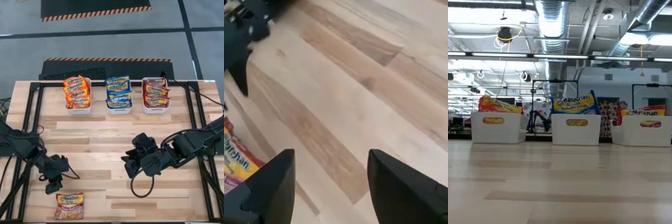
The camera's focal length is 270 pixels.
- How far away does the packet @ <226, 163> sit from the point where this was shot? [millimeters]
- roughly 413 mm
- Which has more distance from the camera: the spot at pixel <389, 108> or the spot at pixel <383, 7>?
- the spot at pixel <383, 7>
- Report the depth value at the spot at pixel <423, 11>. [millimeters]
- roughly 439 mm
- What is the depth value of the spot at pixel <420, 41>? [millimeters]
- roughly 421 mm
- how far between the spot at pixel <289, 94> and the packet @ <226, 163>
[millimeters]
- roughly 160 mm
